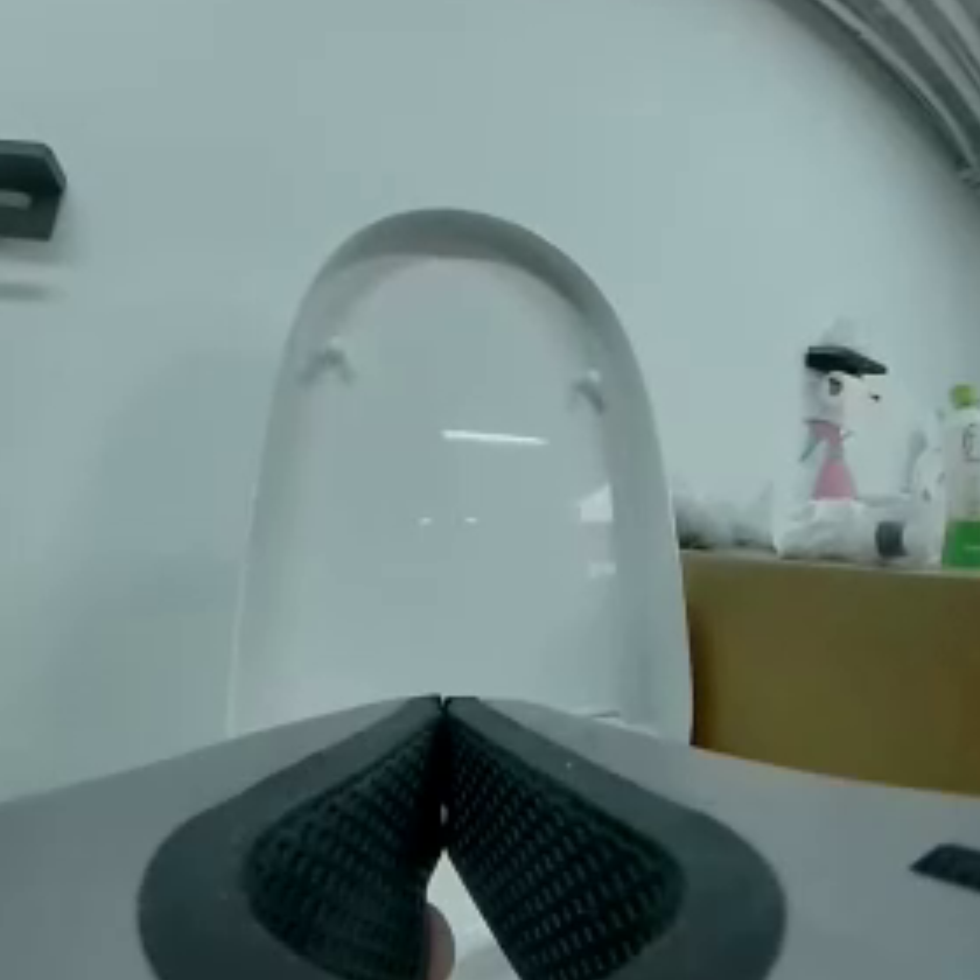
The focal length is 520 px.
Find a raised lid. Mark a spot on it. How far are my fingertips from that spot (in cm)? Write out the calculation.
Where the fingertips would meet: pixel (477, 680), depth: about 11.0 cm
Raised lid: pixel (456, 467), depth: about 49.3 cm
Ahead = object depth - fingertip depth = 49.3 - 11.0 = 38.3 cm
Right of the fingertips: about 0.6 cm
Down from the fingertips: about -2.7 cm
Total distance = sqrt(ahead^2 + right^2 + down^2) = sqrt(38.3^2 + 0.6^2 + (-2.7)^2) = 38.4 cm
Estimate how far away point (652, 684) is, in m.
0.455
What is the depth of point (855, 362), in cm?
120.6
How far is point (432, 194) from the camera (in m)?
0.866
